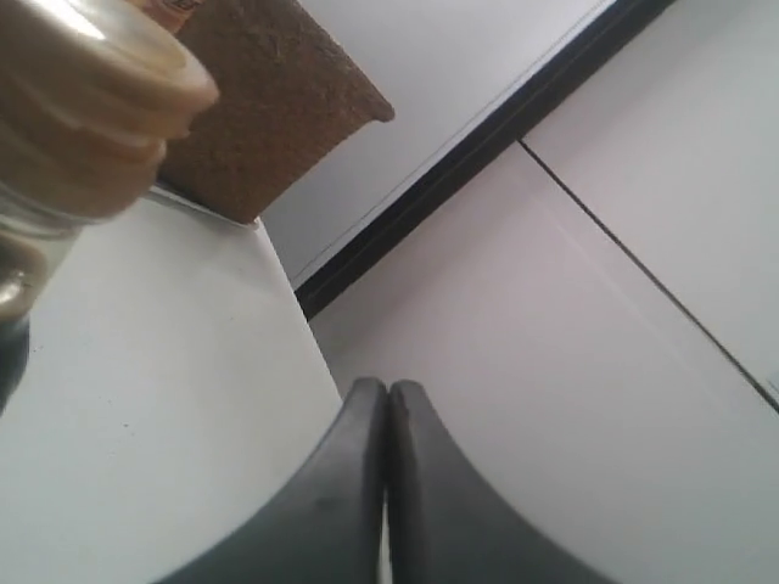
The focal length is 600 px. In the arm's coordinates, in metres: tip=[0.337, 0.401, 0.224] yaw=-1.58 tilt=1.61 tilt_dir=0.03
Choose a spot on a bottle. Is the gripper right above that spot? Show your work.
Bottle: at (99, 84)
Spot straight below the gripper: below the picture
Error right in the picture ≈ -0.077 m
Error up in the picture ≈ -0.008 m, after correcting for the viewing angle (in raw pixels, the point is above the landing spot)
Picture right, in the arm's axes = (cos(yaw), sin(yaw)) = (cos(-1.58), sin(-1.58)) = (-0.009, -1.000)
Picture up, in the arm's axes = (-sin(yaw), cos(yaw)) = (1.000, -0.009)
Move = error right · picture right + error up · picture up = -0.077 · (-0.009, -1.000) + (-0.008) · (1.000, -0.009) = (-0.007, 0.077) m
Goal = tip + move = (0.337, 0.401) + (-0.007, 0.077) = (0.330, 0.478) m
Length of the move = √((-0.007)² + 0.077²) = 0.077 m
Lined up (within 0.02 m)? 0.077 ≥ 0.02, so no
